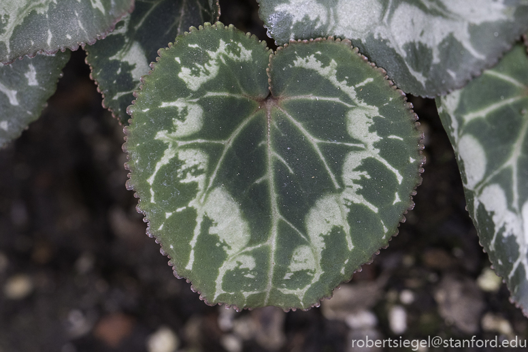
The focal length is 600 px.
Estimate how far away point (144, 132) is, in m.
0.116
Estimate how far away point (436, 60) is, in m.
0.120
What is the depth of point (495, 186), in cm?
12.2
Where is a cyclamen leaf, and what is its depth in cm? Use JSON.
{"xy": [269, 165], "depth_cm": 12.2}
